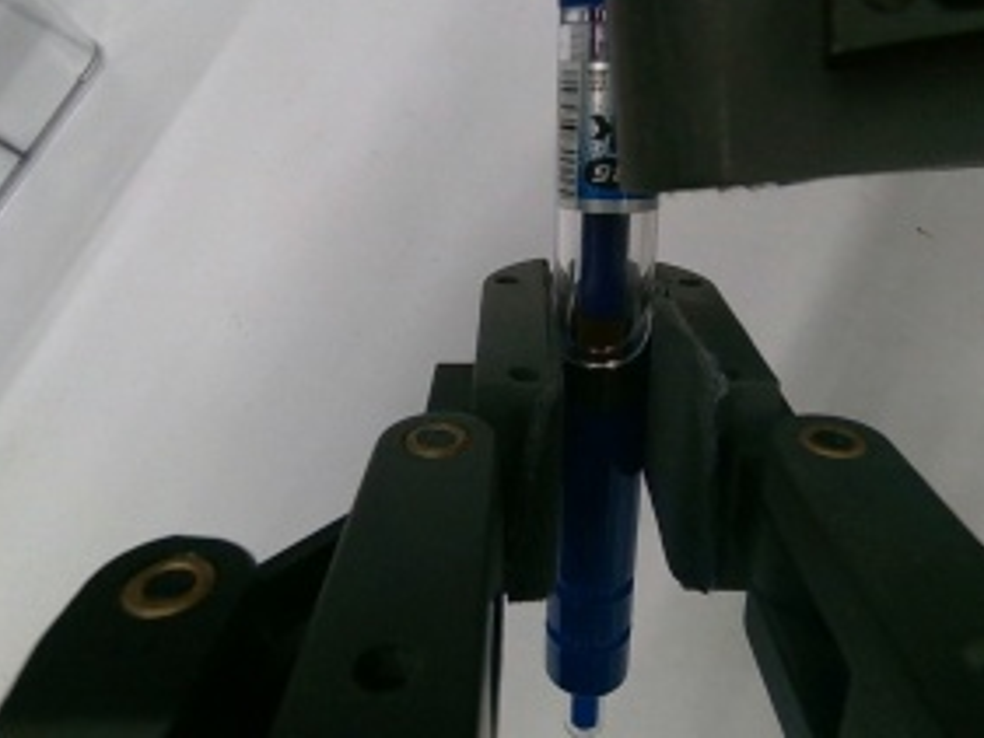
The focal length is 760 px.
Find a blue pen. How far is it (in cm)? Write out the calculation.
Pixel: (607, 218)
Endpoints: (557, 315), (648, 317)
Span in pixels = sqrt((648 - 557)^2 + (317 - 315)^2) = 91 px
Physical span ≈ 1.2 cm
Distance from the camera = focal length * physical span / span in pixels = 760 * 1.2 / 91 = 10.0 cm
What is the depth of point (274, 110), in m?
0.236
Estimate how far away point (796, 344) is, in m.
0.211
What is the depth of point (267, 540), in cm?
20.8
